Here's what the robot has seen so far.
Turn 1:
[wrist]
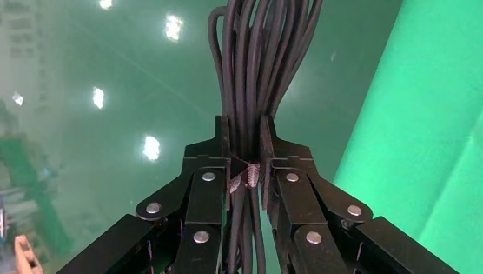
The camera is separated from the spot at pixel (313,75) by 47.4 cm.
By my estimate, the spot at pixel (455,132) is 37.2 cm from the camera.
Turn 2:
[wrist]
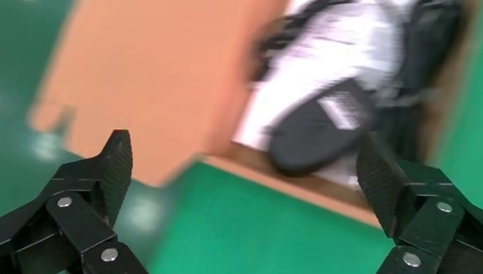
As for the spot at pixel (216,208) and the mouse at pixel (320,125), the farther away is the spot at pixel (216,208).
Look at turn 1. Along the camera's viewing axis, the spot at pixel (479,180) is 36.2 cm out.
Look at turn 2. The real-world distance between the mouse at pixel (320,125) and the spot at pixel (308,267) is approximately 12.5 cm.
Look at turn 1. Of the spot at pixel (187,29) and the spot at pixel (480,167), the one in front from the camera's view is the spot at pixel (480,167).
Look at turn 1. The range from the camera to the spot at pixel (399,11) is 39.4 cm.
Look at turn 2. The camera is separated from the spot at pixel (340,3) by 34.3 cm.
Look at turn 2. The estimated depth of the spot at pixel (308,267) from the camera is 33.6 cm.
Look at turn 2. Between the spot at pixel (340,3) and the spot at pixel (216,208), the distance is 22.7 cm.
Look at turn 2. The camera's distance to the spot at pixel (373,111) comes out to 31.2 cm.
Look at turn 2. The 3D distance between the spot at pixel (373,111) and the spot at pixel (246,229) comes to 15.9 cm.
